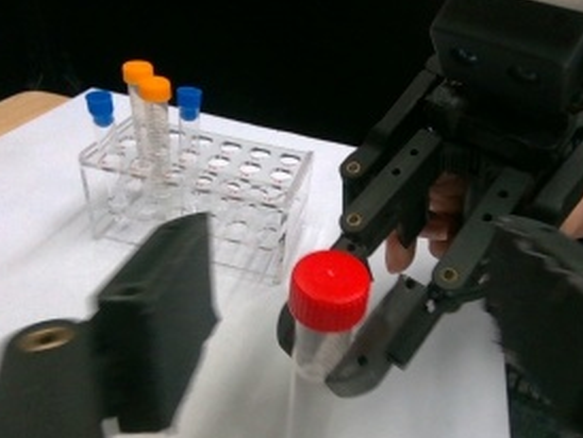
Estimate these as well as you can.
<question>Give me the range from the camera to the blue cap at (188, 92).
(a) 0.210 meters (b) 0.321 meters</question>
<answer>(b) 0.321 meters</answer>
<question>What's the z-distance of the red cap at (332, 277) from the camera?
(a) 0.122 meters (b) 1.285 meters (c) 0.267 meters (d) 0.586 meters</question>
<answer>(a) 0.122 meters</answer>
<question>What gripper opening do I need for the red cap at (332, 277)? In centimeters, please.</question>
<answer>2.0 centimeters</answer>
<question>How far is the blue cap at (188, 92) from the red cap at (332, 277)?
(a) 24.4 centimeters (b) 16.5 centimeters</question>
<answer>(a) 24.4 centimeters</answer>
